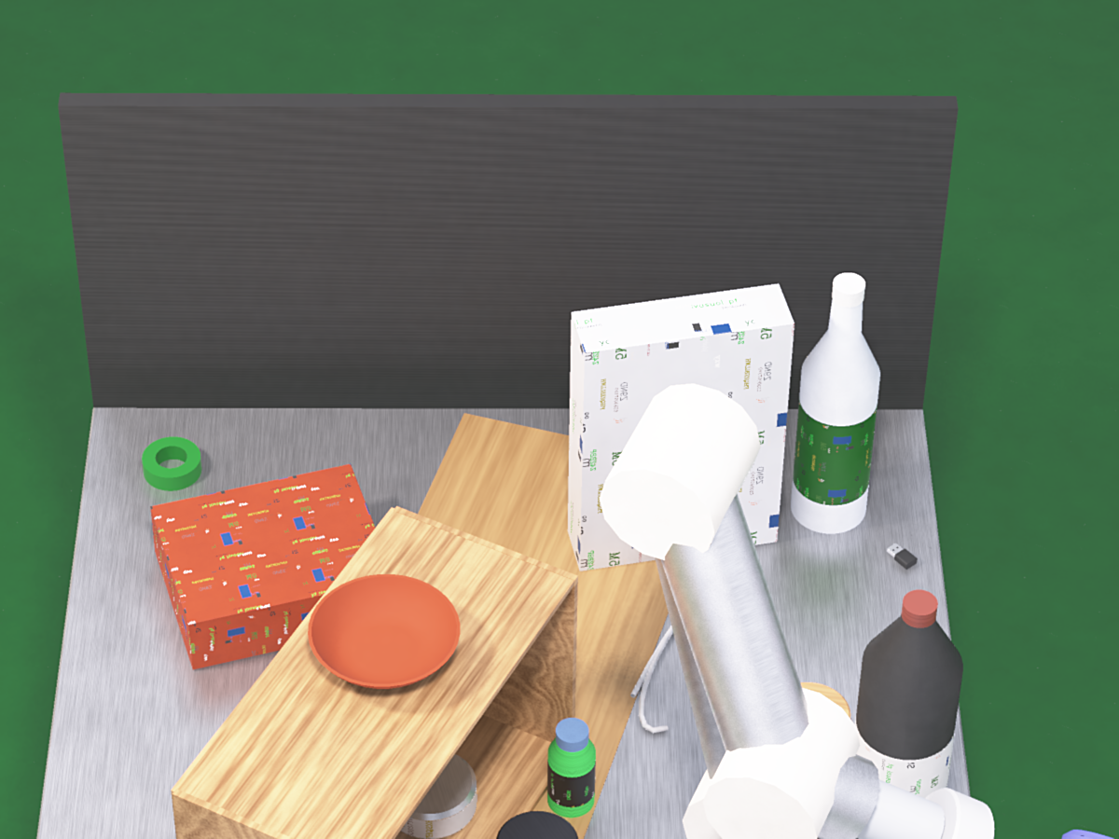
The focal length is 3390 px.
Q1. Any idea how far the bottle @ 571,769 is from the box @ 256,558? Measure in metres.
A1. It comes to 0.40 m.

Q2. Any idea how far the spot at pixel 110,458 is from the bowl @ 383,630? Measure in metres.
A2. It comes to 0.60 m.

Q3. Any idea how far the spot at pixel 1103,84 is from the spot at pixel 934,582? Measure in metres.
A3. It comes to 1.90 m.

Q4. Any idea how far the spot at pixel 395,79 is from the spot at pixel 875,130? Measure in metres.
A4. It comes to 1.82 m.

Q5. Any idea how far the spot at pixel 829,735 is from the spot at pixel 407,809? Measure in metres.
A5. It comes to 0.36 m.

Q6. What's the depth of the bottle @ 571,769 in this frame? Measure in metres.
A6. Around 3.07 m.

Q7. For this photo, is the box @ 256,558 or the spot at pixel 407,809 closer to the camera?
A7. Closer: the spot at pixel 407,809

